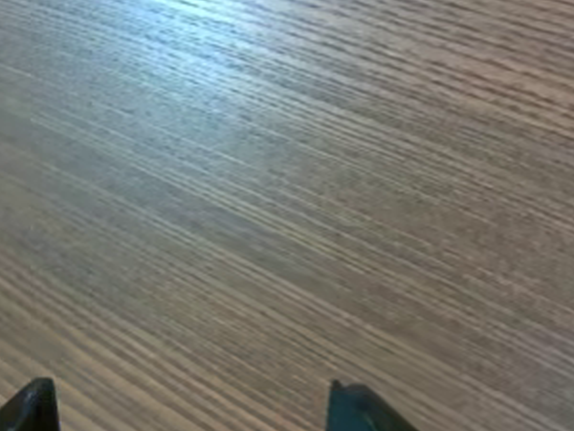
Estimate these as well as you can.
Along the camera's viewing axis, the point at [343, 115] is 21.9 cm out.
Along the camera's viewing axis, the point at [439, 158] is 20.9 cm out.
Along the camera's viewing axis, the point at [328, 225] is 22.3 cm out.
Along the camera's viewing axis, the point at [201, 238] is 24.0 cm out.
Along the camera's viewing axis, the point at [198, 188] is 24.0 cm out.
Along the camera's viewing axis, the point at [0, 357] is 28.0 cm out.
